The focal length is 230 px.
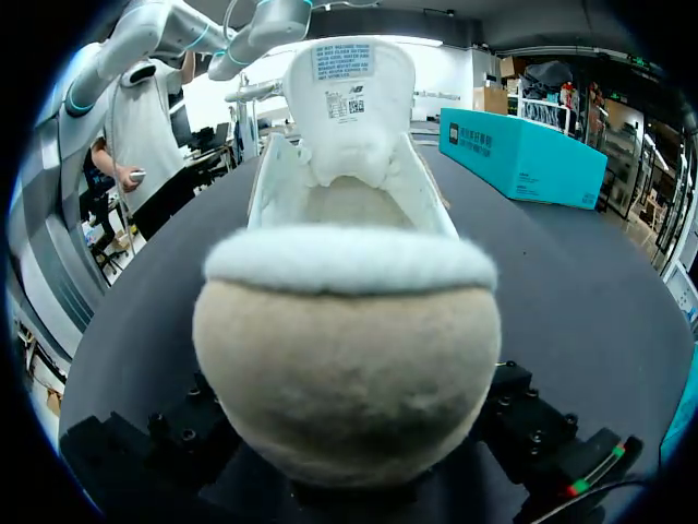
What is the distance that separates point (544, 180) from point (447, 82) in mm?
4034

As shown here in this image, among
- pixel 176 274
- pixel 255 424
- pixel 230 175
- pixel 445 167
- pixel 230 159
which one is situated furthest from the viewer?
pixel 230 159

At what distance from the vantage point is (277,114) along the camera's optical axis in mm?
3336

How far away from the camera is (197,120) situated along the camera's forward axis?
8.112 ft

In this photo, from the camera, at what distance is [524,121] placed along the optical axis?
0.742 feet

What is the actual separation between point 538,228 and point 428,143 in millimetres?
603

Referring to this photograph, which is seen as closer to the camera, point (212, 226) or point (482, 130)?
point (212, 226)

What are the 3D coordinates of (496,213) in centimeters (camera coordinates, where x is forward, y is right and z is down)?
(27.6, 18.5, -7.8)

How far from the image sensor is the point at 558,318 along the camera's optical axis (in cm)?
13.7

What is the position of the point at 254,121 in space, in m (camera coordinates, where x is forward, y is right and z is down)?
(1.589, -0.993, -1.334)

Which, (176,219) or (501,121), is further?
(176,219)

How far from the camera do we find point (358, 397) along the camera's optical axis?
1.58 inches

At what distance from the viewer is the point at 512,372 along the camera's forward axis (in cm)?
6.4

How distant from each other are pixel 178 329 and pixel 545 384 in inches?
11.28

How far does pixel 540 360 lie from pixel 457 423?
0.121m

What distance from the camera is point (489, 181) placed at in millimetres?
368

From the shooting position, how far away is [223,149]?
5.074 feet

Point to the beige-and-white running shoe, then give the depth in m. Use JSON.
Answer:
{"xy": [347, 360], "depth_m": 0.041}
